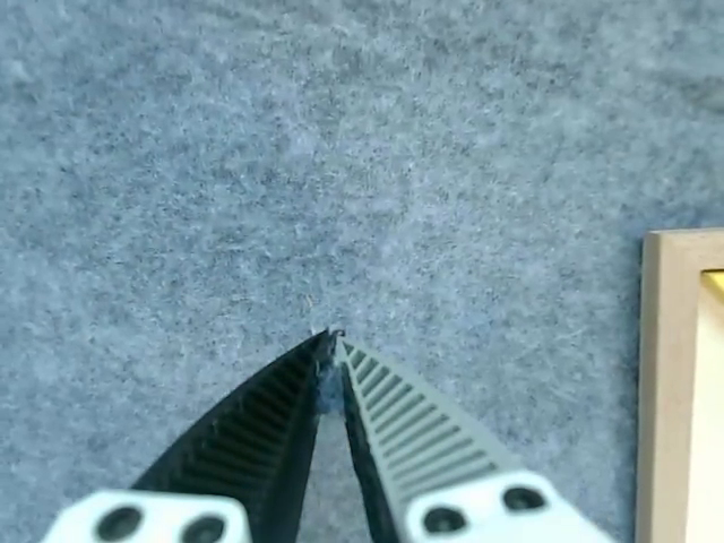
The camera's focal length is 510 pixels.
Query: How far from the camera would you say the spot at (428, 96) is?
Result: The scene depth at the spot at (428, 96) is 5.3 in.
Query: From this vantage point, how far off is the spot at (167, 275)?
Result: In camera coordinates, the spot at (167, 275) has a depth of 5.8 in.
Query: Guess how far the spot at (131, 192) is from the lens.
Result: In camera coordinates, the spot at (131, 192) has a depth of 5.7 in.
Query: Report the depth value at the spot at (303, 294).
Result: The camera is separated from the spot at (303, 294) by 5.7 in.
Query: how far away is the spot at (701, 444) from the camera in this shot
Result: In camera coordinates, the spot at (701, 444) has a depth of 5.6 in.
Query: How much distance lies between the spot at (701, 444) and the spot at (167, 275), point to point?
Result: Measured in 3D, the distance from the spot at (701, 444) to the spot at (167, 275) is 6.2 in.
Query: What's the spatial distance between the spot at (303, 294) and the spot at (664, 252)?
Result: The distance from the spot at (303, 294) to the spot at (664, 252) is 3.7 in.
Query: Where along the depth axis is the spot at (664, 252), counting from the camera?
Result: The camera sees the spot at (664, 252) at a depth of 5.1 in.
